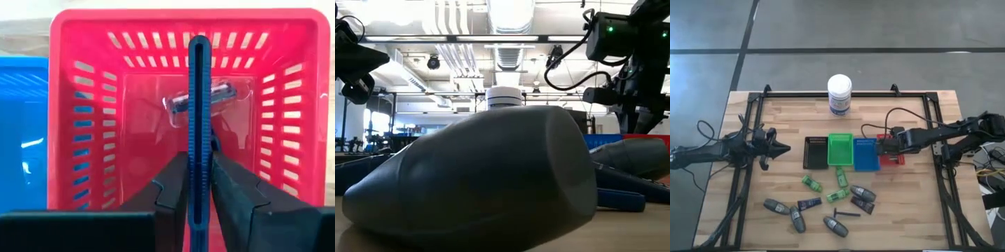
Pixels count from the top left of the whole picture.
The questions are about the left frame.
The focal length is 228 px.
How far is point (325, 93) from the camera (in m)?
0.087
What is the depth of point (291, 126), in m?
0.106
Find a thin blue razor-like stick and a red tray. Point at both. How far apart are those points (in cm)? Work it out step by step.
Thin blue razor-like stick: at (199, 84), depth ≈ 9.4 cm
Red tray: at (71, 105), depth ≈ 10.4 cm
Difference in the image plane ≈ 5.9 cm
Depth difference = 10.4 − 9.4 = 1.0 cm
Total distance = √(difference in the image plane² + depth difference²) = √(5.9² + 1.0²) = 6.0 cm
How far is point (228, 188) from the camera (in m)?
0.077
